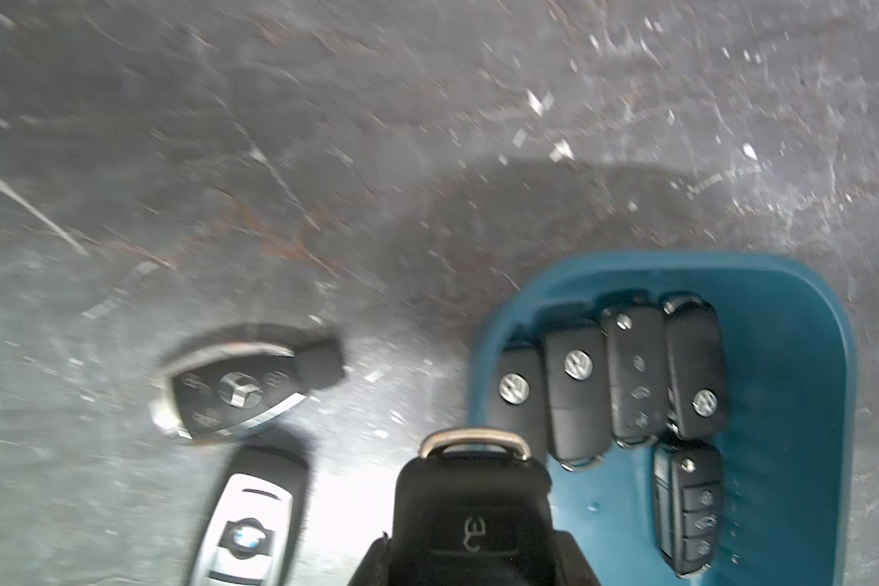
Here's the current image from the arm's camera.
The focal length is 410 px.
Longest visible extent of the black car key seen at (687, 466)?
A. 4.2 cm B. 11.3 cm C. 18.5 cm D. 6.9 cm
D
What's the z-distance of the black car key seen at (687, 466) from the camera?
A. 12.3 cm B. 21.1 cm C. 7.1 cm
B
